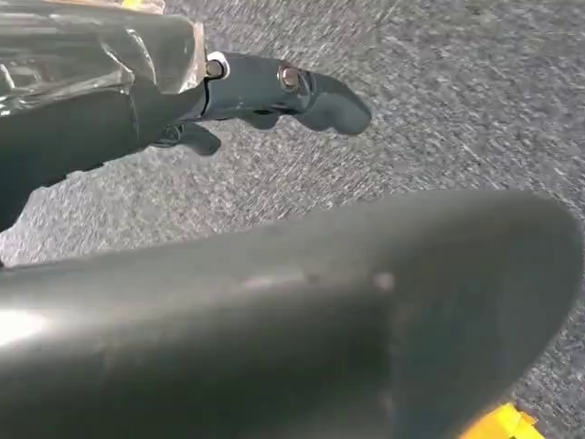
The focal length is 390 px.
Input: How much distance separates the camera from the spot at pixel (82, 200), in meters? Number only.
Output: 0.795
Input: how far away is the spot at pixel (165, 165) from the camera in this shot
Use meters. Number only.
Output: 0.703
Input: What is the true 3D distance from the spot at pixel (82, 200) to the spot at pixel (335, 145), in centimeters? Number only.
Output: 54.9
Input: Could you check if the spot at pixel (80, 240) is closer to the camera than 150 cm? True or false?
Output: true
